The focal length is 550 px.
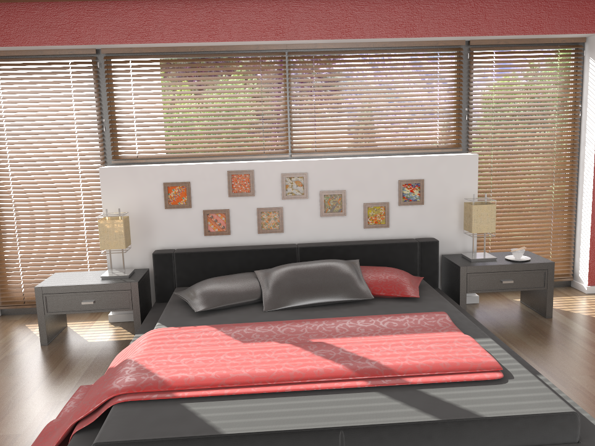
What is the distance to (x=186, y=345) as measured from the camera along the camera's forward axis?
283cm

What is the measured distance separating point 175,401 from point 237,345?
0.56 metres

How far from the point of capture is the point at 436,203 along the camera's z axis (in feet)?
14.1

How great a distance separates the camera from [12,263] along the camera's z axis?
14.7 ft

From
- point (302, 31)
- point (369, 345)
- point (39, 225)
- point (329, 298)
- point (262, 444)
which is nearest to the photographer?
point (262, 444)

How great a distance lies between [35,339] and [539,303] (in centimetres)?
371

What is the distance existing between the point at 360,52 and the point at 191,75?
4.43 feet

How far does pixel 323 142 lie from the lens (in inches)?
174

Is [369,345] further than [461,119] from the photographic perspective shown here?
No

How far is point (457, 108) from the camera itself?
4520 mm

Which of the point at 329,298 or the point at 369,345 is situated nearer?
the point at 369,345

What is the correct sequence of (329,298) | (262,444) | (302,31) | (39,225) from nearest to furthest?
(262,444)
(329,298)
(302,31)
(39,225)

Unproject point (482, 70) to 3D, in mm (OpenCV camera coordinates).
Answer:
(1506, -1239, 4450)

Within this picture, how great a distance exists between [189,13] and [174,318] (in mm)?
2251

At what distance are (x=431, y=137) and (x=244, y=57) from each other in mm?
1652

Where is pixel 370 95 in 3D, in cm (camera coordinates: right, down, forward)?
(58, -103, 441)

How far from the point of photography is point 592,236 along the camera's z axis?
455 cm

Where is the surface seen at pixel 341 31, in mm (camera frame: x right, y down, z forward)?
(334, -1450, 4143)

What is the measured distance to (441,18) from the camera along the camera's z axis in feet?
13.7

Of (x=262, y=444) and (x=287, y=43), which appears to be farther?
(x=287, y=43)

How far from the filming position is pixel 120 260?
4189mm

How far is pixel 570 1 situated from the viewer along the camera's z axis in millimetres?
4229

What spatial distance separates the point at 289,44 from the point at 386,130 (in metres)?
1.03
